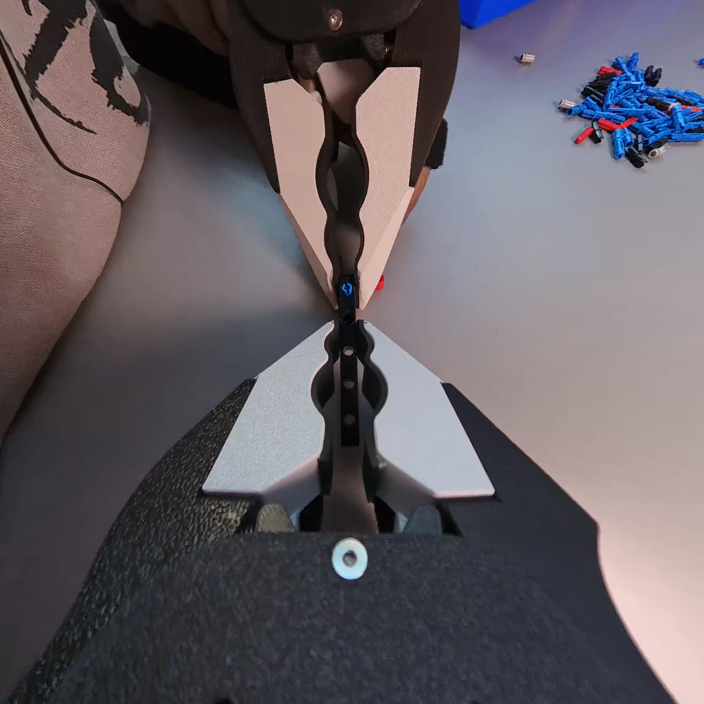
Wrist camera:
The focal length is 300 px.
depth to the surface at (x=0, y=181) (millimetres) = 132
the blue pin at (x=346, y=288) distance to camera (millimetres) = 153
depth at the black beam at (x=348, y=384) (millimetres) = 138
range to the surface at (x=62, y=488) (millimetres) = 143
